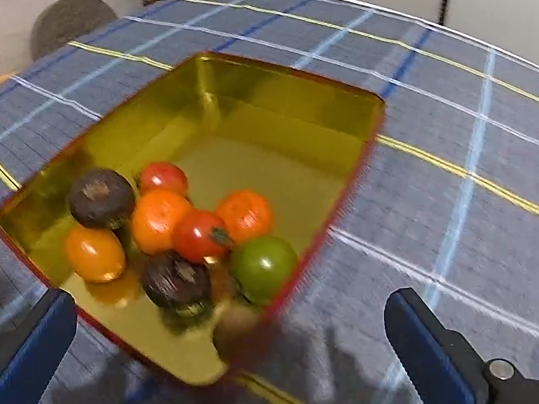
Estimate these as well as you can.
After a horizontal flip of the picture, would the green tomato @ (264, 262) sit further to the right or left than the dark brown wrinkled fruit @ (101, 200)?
left

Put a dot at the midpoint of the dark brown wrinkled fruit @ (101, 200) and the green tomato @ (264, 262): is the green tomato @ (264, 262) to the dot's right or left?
right

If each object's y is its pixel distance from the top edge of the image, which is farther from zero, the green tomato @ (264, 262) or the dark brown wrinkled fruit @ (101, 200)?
the green tomato

